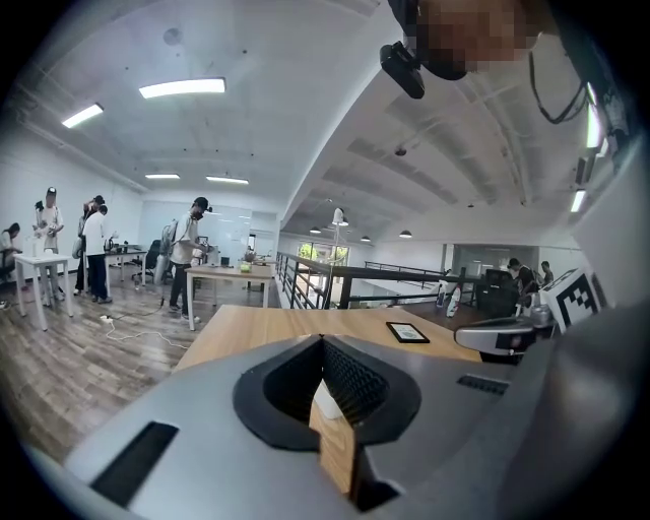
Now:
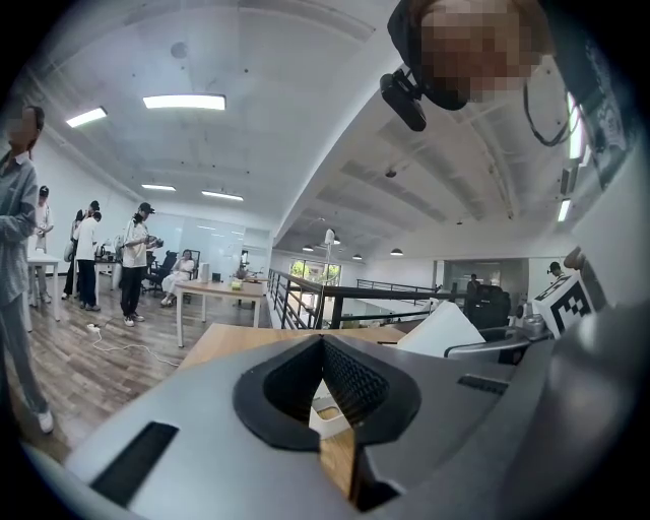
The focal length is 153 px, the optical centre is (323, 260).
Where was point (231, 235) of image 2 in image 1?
[237, 219]
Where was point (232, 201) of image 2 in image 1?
[237, 185]
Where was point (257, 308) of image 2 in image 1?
[266, 290]
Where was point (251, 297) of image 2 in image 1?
[260, 279]
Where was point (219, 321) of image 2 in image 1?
[230, 303]
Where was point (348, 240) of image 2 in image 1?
[357, 221]
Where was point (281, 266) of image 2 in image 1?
[289, 249]
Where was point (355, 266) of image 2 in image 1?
[364, 248]
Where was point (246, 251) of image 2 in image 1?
[253, 235]
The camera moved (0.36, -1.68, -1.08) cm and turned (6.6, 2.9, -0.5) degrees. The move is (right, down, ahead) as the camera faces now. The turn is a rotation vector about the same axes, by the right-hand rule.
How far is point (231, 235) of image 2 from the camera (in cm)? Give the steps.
Same point in image 1: (237, 219)
Lens distortion: too large to triangulate
Depth: about 452.8 cm
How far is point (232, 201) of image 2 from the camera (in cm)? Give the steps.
Same point in image 1: (237, 185)
Lens distortion: too large to triangulate
Depth: about 452.1 cm
